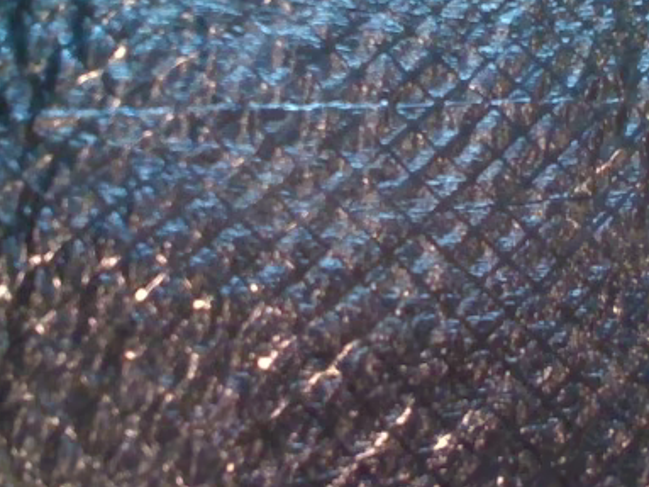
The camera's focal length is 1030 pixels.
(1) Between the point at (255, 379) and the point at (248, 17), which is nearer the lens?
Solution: It looks like the point at (255, 379) is nearer.
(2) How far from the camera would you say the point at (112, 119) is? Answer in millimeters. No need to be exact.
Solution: About 217 mm.
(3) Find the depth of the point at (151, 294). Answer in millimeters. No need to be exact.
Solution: Around 201 mm.
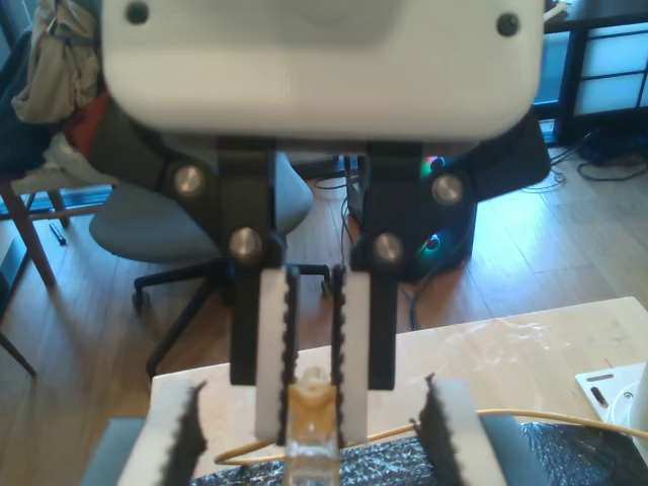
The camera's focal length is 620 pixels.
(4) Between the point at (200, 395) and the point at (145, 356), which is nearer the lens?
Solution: It looks like the point at (200, 395) is nearer.
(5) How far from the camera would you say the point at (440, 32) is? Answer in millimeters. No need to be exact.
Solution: About 111 mm.
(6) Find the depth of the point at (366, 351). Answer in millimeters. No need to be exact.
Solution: Around 135 mm.
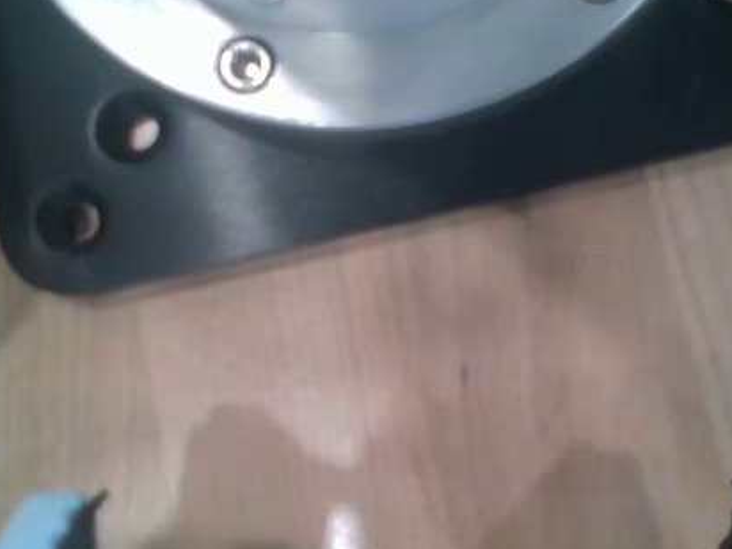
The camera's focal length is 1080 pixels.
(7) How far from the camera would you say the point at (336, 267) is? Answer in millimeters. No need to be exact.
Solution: About 173 mm.
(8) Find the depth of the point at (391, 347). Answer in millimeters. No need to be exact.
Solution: Around 171 mm.
